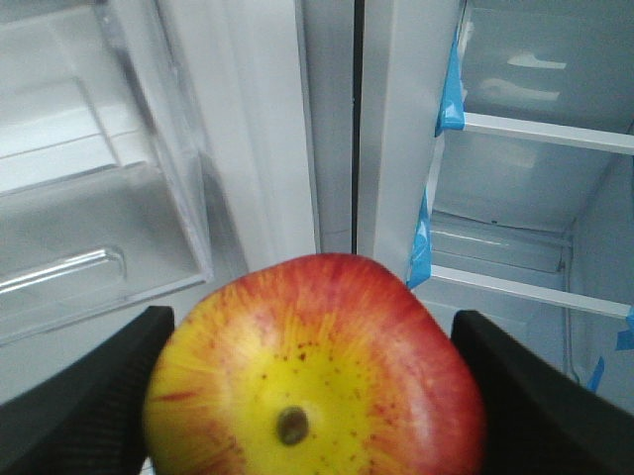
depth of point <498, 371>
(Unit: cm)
It's about 9.5 cm away.
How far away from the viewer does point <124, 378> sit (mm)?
The depth is 89 mm.
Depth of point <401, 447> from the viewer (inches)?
The depth is 3.2 in.
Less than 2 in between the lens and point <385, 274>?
no
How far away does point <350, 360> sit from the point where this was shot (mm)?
Looks like 89 mm.
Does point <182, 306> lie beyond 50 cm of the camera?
no
